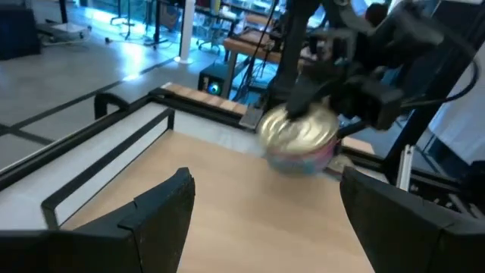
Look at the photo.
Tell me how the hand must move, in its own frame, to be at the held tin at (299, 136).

right by 5.1 centimetres, down by 3.7 centimetres and forward by 16.5 centimetres

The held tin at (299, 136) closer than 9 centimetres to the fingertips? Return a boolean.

false

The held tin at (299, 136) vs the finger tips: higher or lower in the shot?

higher

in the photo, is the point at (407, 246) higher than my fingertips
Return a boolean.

false

